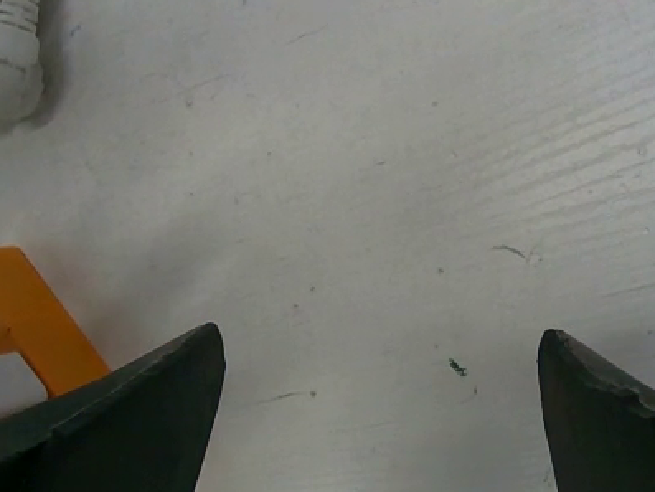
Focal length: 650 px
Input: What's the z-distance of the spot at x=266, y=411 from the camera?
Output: 0.266 m.
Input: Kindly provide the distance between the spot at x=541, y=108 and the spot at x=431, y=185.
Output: 0.046 m.
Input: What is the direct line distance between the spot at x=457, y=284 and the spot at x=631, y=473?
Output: 0.141 m.
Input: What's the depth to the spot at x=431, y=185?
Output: 0.227 m.
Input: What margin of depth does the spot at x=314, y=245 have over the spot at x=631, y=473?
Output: 0.170 m.
